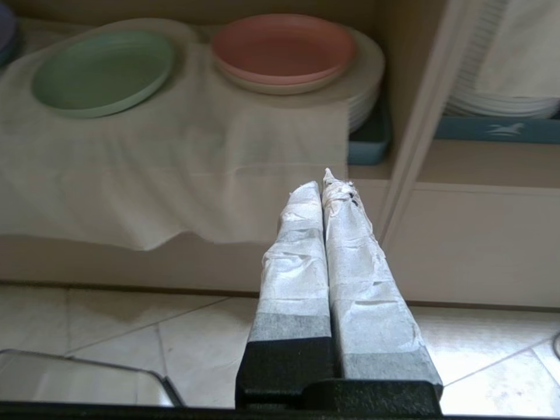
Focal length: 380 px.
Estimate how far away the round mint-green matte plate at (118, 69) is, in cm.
50.2
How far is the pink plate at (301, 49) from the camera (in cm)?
50.5
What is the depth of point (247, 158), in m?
0.481
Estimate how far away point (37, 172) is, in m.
0.506
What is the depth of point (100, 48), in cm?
56.5
